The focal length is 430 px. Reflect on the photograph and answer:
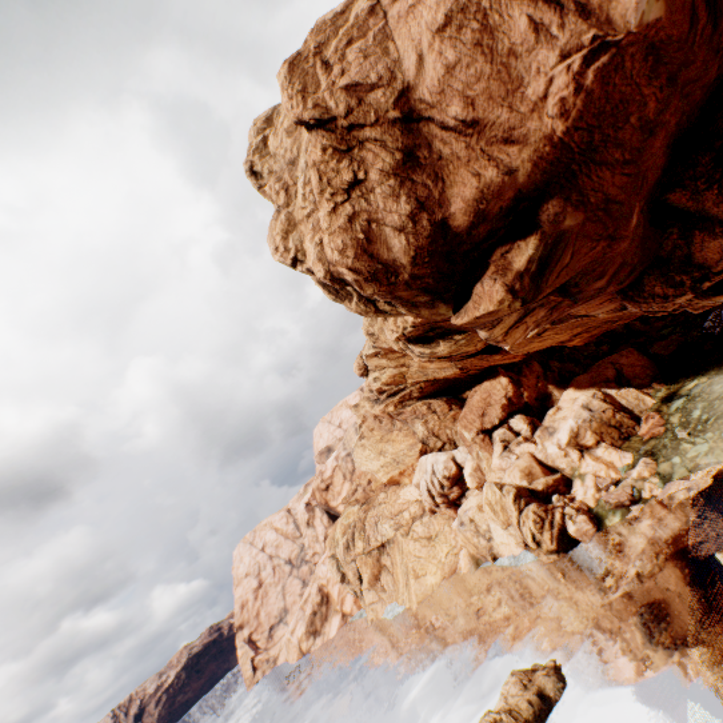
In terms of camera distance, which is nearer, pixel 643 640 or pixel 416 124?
pixel 416 124

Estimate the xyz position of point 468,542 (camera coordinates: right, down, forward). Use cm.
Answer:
(1332, 2224, 5279)

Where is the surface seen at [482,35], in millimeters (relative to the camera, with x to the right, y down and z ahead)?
(4069, -10966, 14169)

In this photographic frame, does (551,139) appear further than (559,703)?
No

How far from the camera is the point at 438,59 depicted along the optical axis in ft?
49.5

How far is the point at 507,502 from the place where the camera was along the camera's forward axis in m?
41.5

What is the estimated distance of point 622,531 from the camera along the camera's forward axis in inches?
1373

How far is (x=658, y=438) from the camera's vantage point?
132 feet

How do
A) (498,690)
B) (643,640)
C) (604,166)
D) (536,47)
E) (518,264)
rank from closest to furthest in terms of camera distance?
(536,47), (604,166), (518,264), (643,640), (498,690)

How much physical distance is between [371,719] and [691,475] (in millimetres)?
35177

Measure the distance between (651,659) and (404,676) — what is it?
26.9m

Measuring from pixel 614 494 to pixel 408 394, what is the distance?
30.2 m

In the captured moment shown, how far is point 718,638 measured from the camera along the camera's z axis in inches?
798

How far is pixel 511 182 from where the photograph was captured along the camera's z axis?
52.0 feet

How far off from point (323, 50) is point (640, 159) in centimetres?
1351

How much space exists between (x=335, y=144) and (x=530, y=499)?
37.0 meters

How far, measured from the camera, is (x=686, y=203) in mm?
20085

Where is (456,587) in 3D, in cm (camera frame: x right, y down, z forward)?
(1166, 2742, 5208)

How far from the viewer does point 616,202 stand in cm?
1730

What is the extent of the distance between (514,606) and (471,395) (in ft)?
91.2

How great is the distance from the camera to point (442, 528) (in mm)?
63018

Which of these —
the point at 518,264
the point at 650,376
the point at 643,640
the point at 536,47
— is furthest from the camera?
the point at 650,376

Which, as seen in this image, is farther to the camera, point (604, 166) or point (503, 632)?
point (503, 632)
